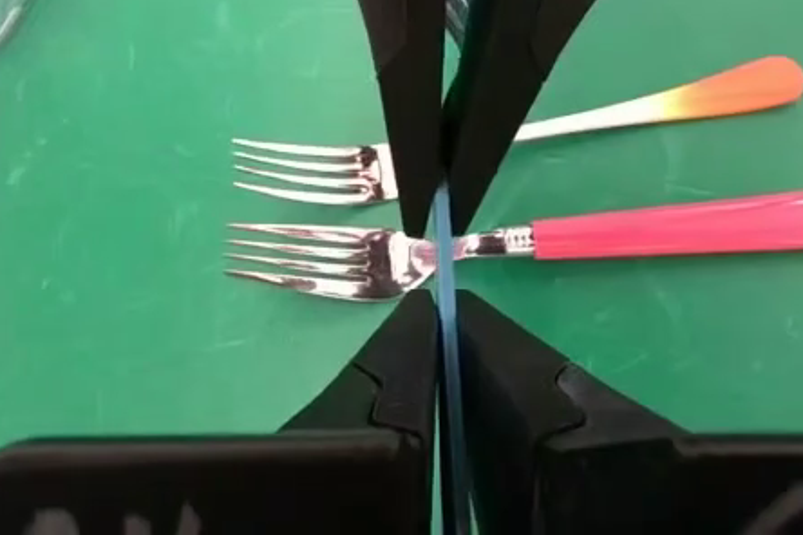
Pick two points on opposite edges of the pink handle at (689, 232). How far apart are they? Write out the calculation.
Physical size ≈ 1.5 cm
Opposite edges: (688, 205), (691, 254)
Apparent size = √((691 − 688)² + (254 − 205)²) = 49 px
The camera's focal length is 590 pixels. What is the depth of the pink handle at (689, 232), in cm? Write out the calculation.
Depth = focal length × physical size ÷ apparent size = 590 × 1.5 ÷ 49 = 18.1 cm
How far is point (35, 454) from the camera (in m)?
0.035
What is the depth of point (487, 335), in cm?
8.5
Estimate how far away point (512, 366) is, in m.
0.074
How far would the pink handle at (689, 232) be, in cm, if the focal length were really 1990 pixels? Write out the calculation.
Depth = focal length × physical size ÷ apparent size = 1990 × 1.5 ÷ 49 = 60.9 cm
